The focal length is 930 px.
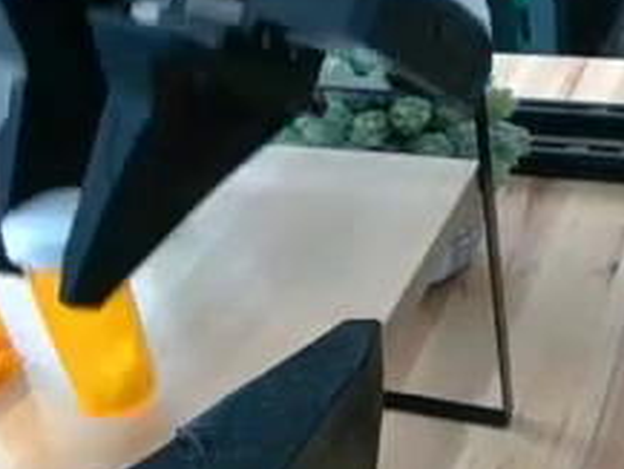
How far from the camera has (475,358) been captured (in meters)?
0.49

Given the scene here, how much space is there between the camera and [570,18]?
1.80 meters

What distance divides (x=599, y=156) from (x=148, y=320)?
1.203 ft

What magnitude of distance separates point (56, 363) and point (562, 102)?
1.484 feet

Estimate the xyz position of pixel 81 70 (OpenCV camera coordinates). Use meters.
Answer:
(-0.060, -0.044, 0.266)

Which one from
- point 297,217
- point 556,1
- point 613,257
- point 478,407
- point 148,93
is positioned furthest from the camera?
point 556,1

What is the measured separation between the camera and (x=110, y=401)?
0.953ft

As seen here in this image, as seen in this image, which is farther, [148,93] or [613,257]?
[613,257]

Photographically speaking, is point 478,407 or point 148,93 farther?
point 478,407

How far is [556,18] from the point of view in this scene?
1662mm

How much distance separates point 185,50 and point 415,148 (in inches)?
10.29

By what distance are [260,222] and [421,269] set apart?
0.235 feet

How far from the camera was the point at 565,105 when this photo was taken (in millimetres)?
656

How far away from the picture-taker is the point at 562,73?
0.72m

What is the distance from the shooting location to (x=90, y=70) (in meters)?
0.27

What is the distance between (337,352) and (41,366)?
0.794ft

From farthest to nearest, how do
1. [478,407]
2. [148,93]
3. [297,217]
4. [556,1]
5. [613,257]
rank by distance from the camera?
1. [556,1]
2. [613,257]
3. [478,407]
4. [297,217]
5. [148,93]

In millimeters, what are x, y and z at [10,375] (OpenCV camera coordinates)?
(-93, 44, 321)

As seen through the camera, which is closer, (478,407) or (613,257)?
(478,407)

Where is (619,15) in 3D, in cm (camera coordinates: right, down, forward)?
(78.7, -56.3, 228.1)

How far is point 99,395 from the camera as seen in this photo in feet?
0.95

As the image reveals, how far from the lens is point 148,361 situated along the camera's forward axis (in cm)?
29.7

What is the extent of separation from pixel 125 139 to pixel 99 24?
0.03 metres
